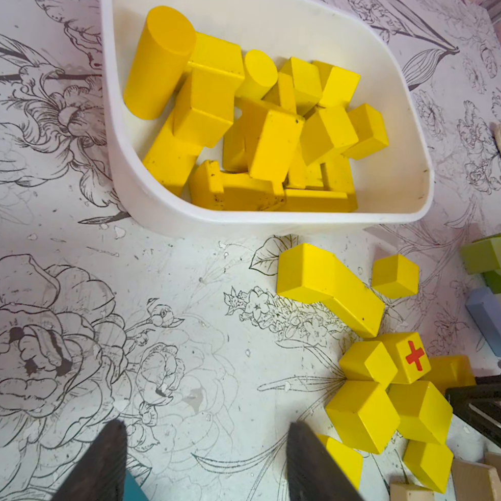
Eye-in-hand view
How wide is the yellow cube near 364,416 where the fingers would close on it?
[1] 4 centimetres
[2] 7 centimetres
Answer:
[1] 4 centimetres
